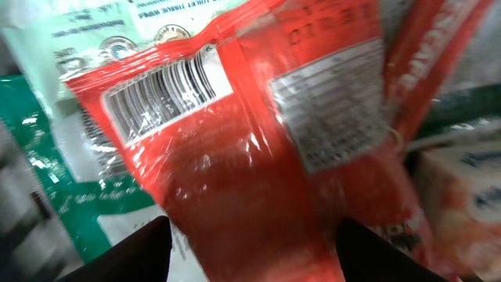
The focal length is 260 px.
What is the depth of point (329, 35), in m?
0.078
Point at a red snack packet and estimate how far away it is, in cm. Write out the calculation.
Location: (239, 116)
Edge pixels: (133, 175), (385, 121)
Size in the image = sqrt((385 - 133)^2 + (175 - 121)^2) = 258 px
Actual size ≈ 9.1 cm
Depth = focal length * actual size / size in the image = 260 * 9.1 / 258 = 9.2 cm
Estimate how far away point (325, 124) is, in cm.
8.5
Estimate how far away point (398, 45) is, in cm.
11.3
